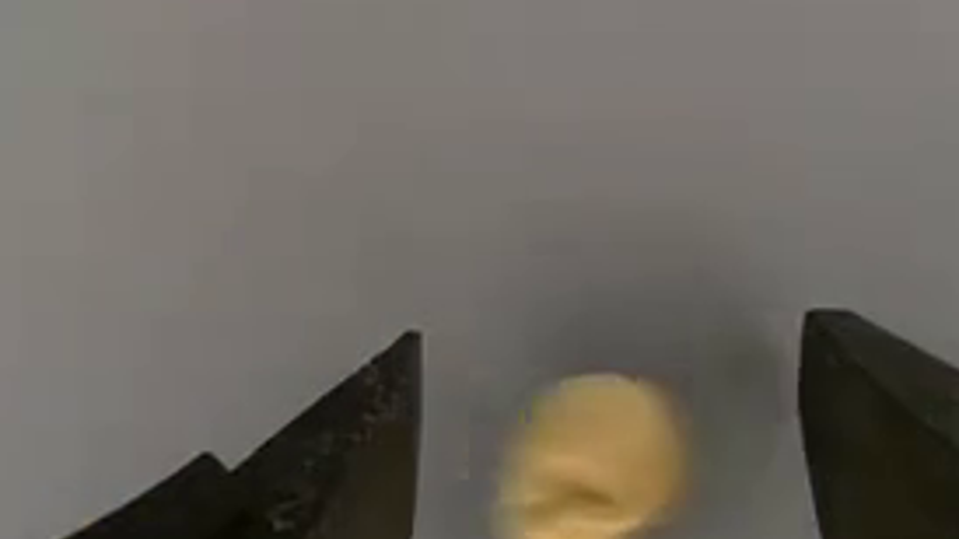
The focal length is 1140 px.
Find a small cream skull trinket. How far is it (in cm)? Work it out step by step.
Location: (596, 456)
Edge pixels: (498, 505), (673, 505)
Apparent span = 673 - 498 = 175 px
Physical span ≈ 1.6 cm
Depth = focal length * physical span / apparent span = 1140 * 1.6 / 175 = 10.4 cm
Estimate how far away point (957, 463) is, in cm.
7.6
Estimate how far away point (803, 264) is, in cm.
11.2
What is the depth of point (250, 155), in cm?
11.4
